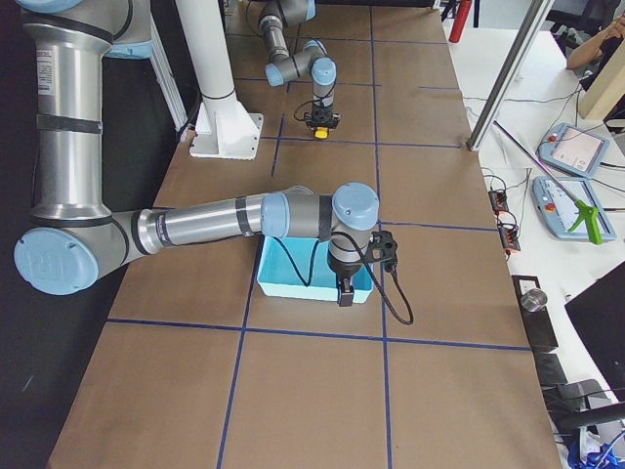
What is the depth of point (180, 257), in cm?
115.8
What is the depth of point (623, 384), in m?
0.865
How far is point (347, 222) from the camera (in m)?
0.575
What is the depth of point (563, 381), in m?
1.026
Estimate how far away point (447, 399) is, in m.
0.919
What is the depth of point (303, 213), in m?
0.583
